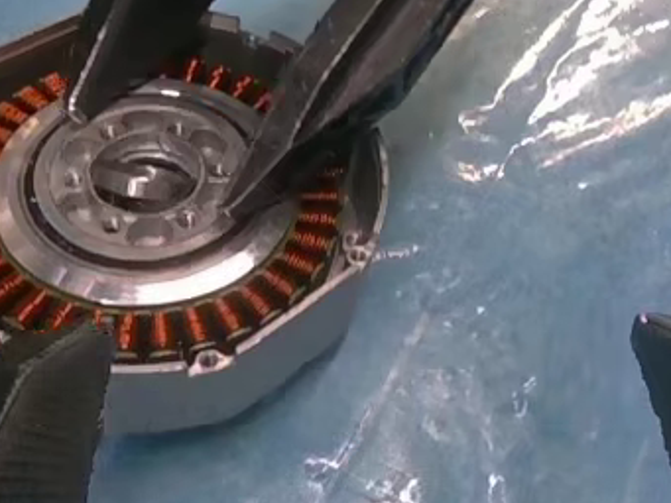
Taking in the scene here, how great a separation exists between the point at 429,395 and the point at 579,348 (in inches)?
1.46

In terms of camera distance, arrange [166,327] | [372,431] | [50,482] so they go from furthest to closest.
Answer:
[372,431] → [166,327] → [50,482]

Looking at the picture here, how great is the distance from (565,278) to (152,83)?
0.103 metres

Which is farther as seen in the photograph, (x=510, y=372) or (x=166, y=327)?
(x=510, y=372)

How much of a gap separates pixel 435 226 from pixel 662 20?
4.92 inches

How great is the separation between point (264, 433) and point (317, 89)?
0.216 feet

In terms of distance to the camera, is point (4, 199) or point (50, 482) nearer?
point (50, 482)

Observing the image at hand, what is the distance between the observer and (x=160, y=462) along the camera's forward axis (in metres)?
0.141

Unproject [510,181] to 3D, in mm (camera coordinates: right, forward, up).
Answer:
(44, 201, 18)

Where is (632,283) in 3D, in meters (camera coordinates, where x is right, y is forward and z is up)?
(0.069, 0.185, -0.008)

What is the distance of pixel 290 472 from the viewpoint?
0.473 ft

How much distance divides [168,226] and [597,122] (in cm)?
13.3

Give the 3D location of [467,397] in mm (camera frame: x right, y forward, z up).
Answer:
(27, 160, -30)

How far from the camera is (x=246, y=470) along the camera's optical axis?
0.143m

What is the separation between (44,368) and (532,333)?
0.389ft

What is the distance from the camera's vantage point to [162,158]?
0.153 m

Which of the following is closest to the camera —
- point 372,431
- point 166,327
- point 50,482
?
point 50,482

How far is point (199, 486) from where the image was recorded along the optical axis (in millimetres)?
140

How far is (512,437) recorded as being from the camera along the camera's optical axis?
155 millimetres

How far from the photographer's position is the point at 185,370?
0.395ft

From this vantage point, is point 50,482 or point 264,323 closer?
point 50,482

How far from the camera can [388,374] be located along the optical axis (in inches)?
6.31

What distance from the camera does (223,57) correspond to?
0.172m
